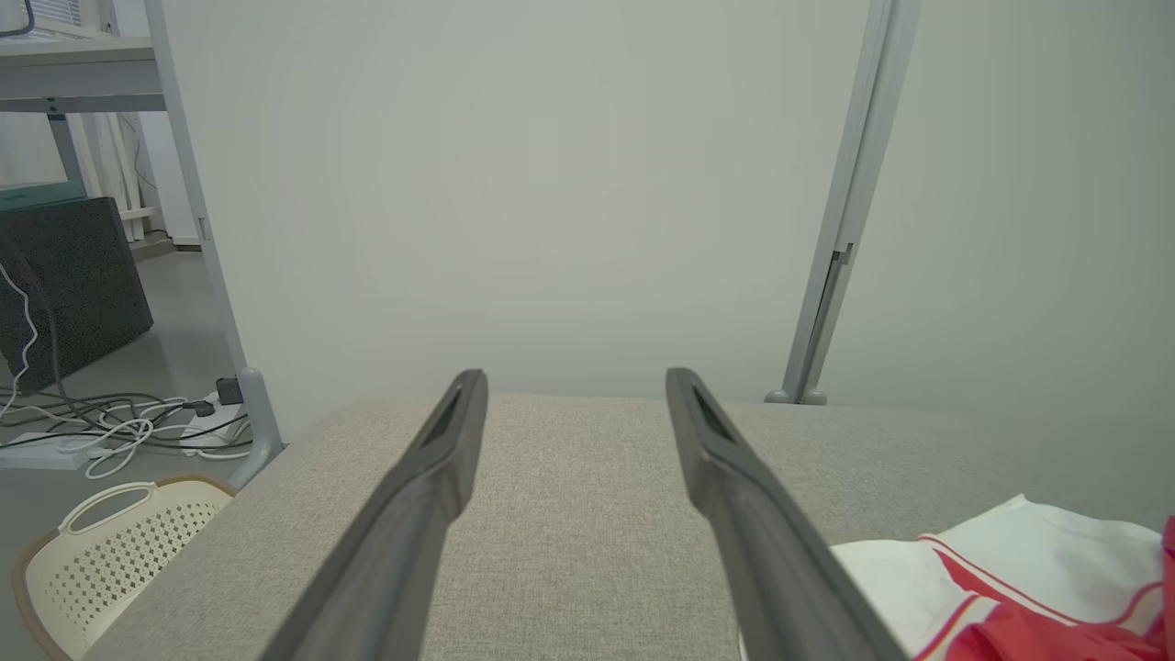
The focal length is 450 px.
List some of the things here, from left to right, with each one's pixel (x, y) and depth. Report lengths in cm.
1. white power strip: [223, 414]; 106.2 cm
2. black power adapter: [229, 390]; 109.2 cm

